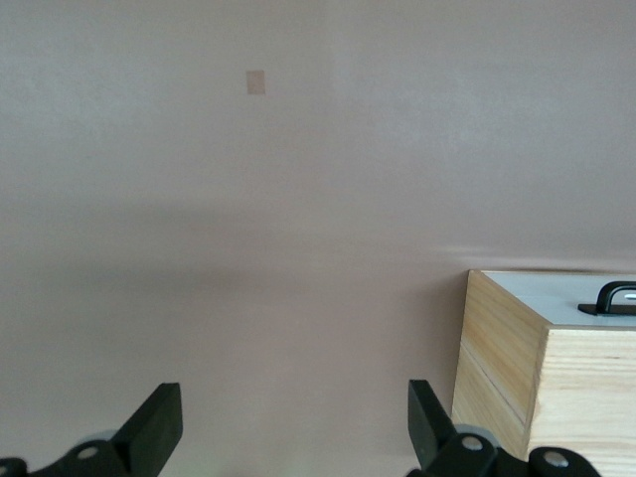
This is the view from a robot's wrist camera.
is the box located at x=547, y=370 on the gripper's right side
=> yes
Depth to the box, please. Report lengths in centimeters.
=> 37.2 cm
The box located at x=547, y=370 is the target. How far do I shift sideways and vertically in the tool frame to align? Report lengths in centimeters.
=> right: 23.0 cm; down: 8.0 cm
